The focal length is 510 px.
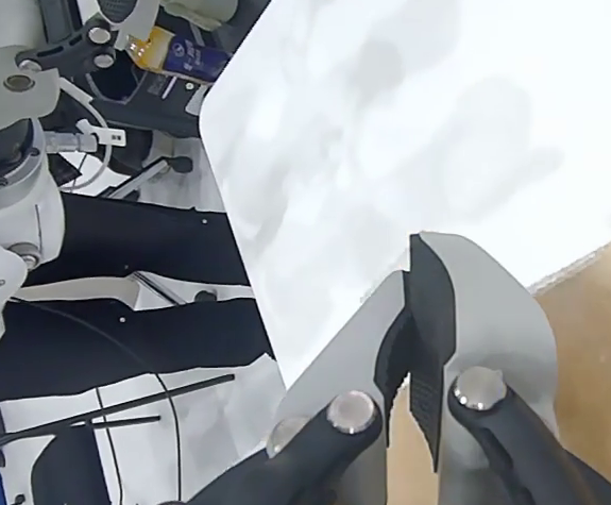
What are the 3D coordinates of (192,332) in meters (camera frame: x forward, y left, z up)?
(1.133, 0.234, -0.178)

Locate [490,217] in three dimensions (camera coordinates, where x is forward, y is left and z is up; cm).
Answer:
(31.7, -11.3, 1.7)

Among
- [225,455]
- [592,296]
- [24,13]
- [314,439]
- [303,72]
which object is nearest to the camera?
[314,439]

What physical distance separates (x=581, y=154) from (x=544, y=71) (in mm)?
58

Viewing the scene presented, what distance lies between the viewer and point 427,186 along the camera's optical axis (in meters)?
0.35

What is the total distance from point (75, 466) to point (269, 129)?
111.8cm

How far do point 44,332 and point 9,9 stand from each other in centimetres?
81.1

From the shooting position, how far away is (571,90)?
27.5 cm

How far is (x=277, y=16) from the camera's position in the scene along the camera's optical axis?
0.48 meters

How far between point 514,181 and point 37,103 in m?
0.25

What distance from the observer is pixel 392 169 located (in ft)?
1.24

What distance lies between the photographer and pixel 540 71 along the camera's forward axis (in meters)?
0.29

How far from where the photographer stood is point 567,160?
277 mm

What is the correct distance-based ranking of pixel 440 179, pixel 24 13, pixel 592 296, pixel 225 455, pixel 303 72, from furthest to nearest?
1. pixel 225 455
2. pixel 303 72
3. pixel 440 179
4. pixel 24 13
5. pixel 592 296

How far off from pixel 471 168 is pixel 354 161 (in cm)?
10.8

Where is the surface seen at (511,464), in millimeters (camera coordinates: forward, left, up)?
(69, -28, -31)

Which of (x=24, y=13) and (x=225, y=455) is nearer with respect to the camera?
(x=24, y=13)

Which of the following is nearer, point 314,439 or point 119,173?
point 314,439

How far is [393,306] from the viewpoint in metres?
0.11

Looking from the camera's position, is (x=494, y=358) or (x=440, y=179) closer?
(x=494, y=358)

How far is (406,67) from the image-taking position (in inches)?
14.57

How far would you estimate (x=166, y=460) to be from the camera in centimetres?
183.7

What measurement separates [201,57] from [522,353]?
0.81 m
